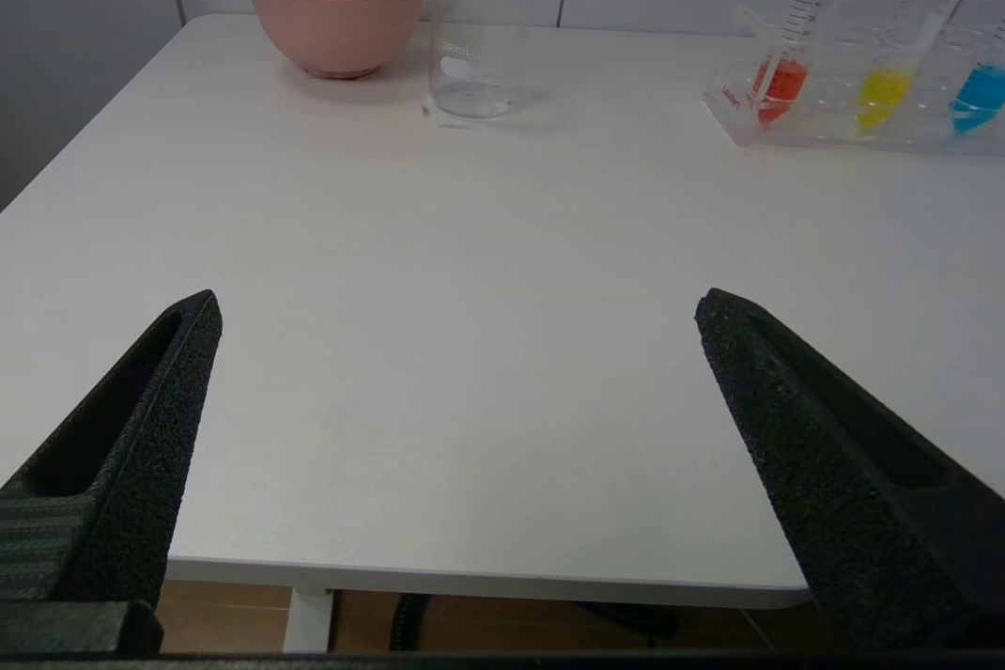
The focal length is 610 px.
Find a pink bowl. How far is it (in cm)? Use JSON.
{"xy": [339, 32], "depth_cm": 46.4}
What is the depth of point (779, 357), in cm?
9.7
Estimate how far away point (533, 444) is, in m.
0.255
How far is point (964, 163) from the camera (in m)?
0.429
